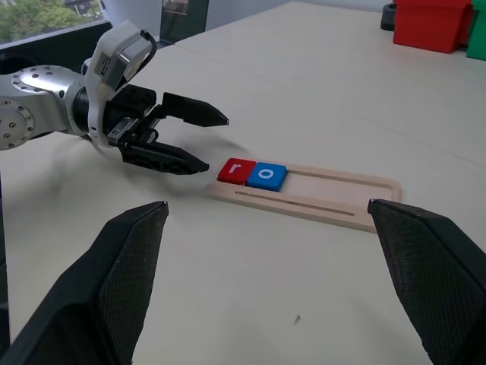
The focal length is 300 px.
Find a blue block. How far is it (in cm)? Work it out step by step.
Pixel: (267, 176)
Opposite edges: (250, 173), (284, 179)
Apparent size = √((284 − 250)² + (179 − 173)²) = 35 px
True size ≈ 3.3 cm
Depth = focal length × true size / apparent size = 300 × 3.3 / 35 = 28.3 cm
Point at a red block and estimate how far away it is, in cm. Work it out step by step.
Pixel: (237, 170)
Opposite edges: (222, 169), (249, 173)
Apparent size = √((249 − 222)² + (173 − 169)²) = 27 px
True size ≈ 2.9 cm
Depth = focal length × true size / apparent size = 300 × 2.9 / 27 = 32.2 cm
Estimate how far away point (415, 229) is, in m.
0.08
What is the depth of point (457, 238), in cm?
7.0
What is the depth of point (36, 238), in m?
0.28
